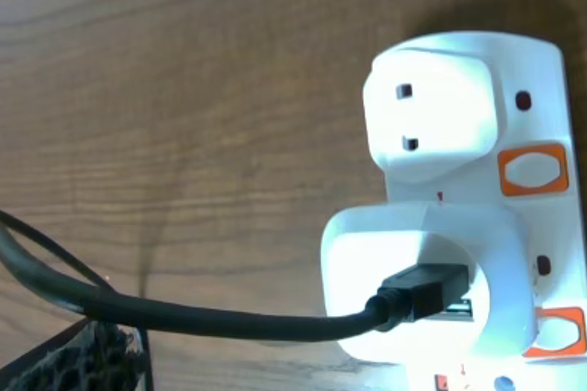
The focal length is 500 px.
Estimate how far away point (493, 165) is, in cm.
16.4
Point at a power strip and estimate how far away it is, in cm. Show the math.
Location: (470, 137)
Edge pixels: (323, 254), (582, 225)
Span in pixels = sqrt((582 - 323)^2 + (254 - 225)^2) = 261 px
Actual span: about 8.5 cm
Distance = focal length * actual span / span in pixels = 500 * 8.5 / 261 = 16.3 cm
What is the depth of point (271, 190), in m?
0.24
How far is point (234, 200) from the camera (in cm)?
25.1
